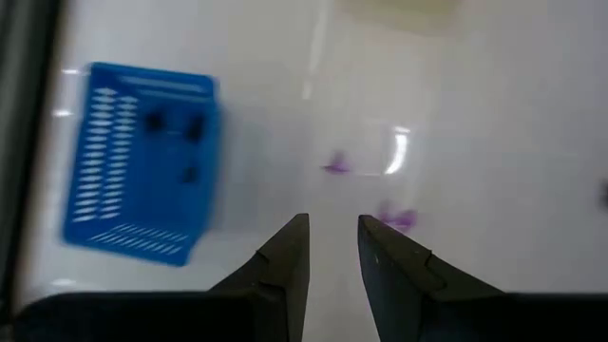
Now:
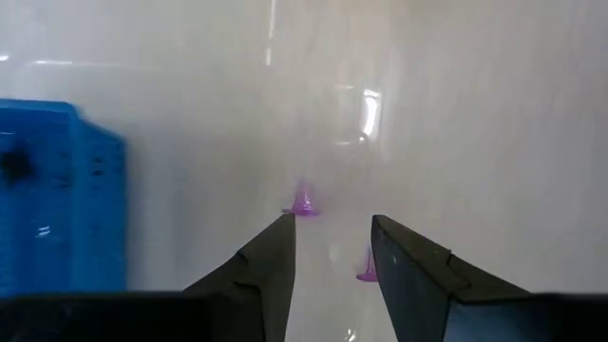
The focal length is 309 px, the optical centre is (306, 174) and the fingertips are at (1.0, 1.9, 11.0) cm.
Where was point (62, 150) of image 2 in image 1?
[186, 114]
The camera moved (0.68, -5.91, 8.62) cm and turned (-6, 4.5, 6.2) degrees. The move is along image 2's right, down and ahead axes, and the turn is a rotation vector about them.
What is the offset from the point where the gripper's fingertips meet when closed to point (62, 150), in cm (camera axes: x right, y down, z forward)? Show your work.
Match in image 1: (186, 114)
Lens distortion: small
Without the rotation = (186, 114) rotated by (6, -4.5, -6.2) degrees = (146, 92)
Disparity in x = 146 - 62 = 84 px
Pixels from centre = 146 - 306 = -160 px
Depth = (focal length · move right - pixels from centre · move ahead) / disparity = (309 · 0.68 - (-160) · 8.62) / 84 = (210.12 - (-1379.2)) / 84 = 1589.32 / 84 = 18.9 cm
Right of the camera ≈ -15.2 cm
Down from the camera ≈ -1.5 cm
From the fingertips = (right, down, depth) - fingertips = (-15.2, -1.5, 18.9) - (1.0, 1.9, 11.0) = (-16.2, -3.4, 7.9) cm
Would the fingertips close on that exact spot? no
